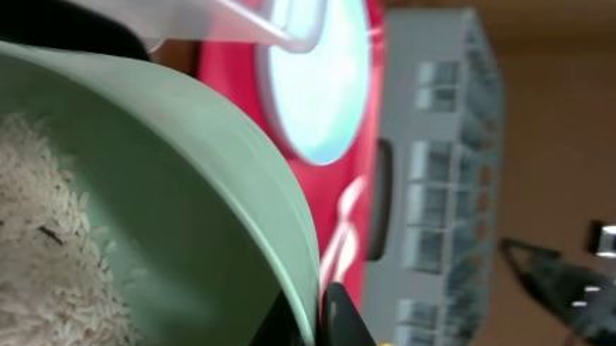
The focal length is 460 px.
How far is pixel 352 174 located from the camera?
497 millimetres

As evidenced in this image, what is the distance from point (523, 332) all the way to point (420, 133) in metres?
0.79

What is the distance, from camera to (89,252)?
5.00 inches

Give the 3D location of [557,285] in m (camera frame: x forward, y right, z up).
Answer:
(0.501, 0.272, -0.123)

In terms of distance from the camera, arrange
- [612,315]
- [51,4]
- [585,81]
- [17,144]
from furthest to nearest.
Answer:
1. [585,81]
2. [612,315]
3. [51,4]
4. [17,144]

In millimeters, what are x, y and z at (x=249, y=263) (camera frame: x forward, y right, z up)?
(120, -15, -23)

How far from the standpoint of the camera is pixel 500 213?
3.539 feet

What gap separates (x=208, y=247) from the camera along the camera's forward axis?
12.4cm

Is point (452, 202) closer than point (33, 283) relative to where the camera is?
No

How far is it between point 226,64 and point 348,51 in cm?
17.7

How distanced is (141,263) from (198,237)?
0.02 meters

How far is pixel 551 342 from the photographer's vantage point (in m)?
1.06

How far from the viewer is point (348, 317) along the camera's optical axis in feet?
0.25

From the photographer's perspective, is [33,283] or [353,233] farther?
[353,233]

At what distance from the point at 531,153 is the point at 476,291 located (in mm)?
365

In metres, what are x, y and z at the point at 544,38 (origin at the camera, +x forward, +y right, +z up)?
(0.949, 0.506, 0.287)

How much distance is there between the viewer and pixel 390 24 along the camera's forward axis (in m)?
0.56

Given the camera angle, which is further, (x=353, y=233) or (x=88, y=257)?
(x=353, y=233)

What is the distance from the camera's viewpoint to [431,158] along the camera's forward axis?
0.54 metres

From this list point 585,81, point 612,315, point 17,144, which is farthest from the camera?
point 585,81

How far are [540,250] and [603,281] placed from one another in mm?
74

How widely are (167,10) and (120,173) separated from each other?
0.242ft

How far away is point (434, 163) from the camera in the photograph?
21.07 inches
